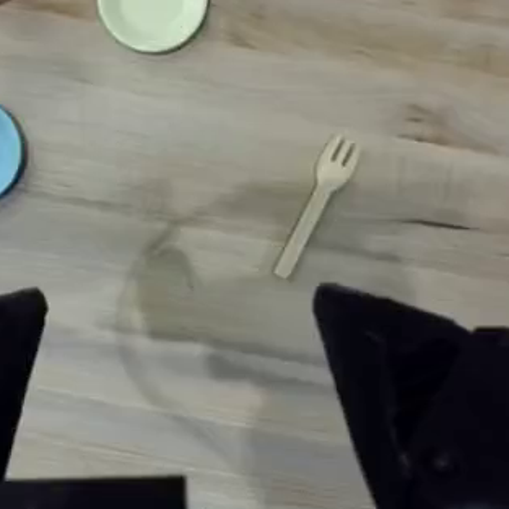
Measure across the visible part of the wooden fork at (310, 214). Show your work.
Actual span ~ 11.4 cm
Edge pixels: (279, 277), (348, 139)
Span in the image = sqrt((348 - 279)**2 + (277 - 139)**2) = 154 px
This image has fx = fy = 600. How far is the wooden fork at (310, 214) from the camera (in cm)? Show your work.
Distance from the camera = focal length * actual span / span in the image = 600 * 11.4 / 154 = 44.4 cm
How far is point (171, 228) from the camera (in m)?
0.45
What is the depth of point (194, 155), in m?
0.44
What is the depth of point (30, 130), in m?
0.45
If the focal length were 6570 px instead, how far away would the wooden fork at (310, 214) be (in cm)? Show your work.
Distance from the camera = focal length * actual span / span in the image = 6570 * 11.4 / 154 = 486.4 cm
